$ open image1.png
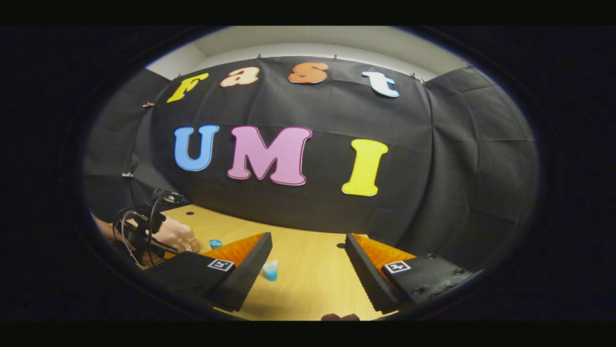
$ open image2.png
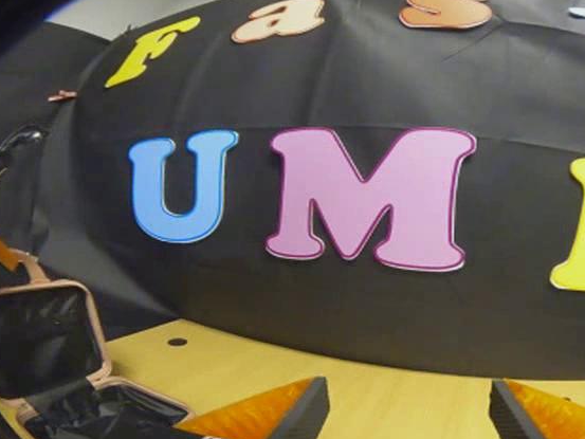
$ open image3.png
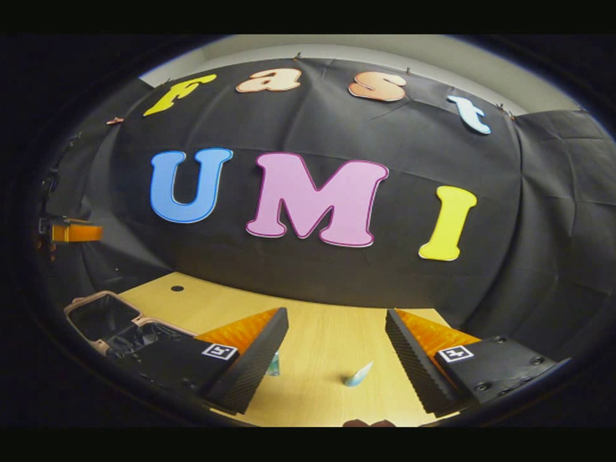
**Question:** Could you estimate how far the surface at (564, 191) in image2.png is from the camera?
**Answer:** It's 15.1 inches away.

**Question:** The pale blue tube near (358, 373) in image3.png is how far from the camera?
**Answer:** Somewhere near 10.0 inches.

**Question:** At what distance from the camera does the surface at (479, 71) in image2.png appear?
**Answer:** Estimated at 17.4 inches.

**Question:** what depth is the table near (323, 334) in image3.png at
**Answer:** Maybe 19.3 inches.

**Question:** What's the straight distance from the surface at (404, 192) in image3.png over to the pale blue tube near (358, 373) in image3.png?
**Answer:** Roughly 21.0 inches in a straight line.

